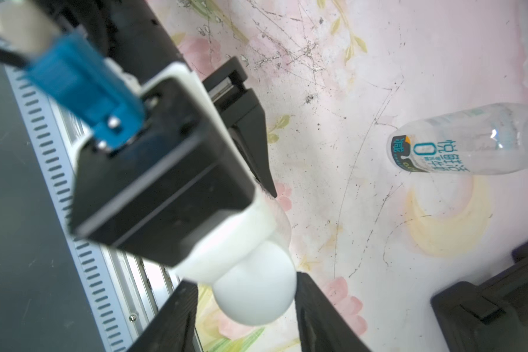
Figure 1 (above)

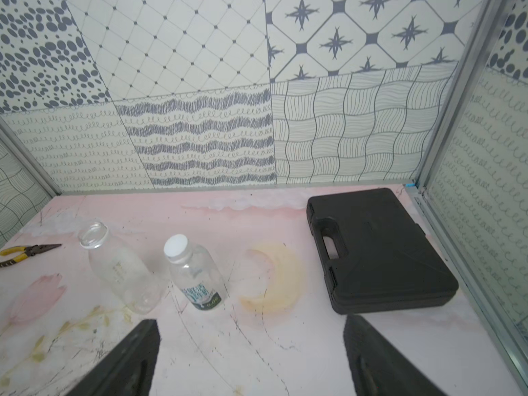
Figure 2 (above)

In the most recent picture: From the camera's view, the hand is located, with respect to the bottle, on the right.
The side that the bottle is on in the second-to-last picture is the right.
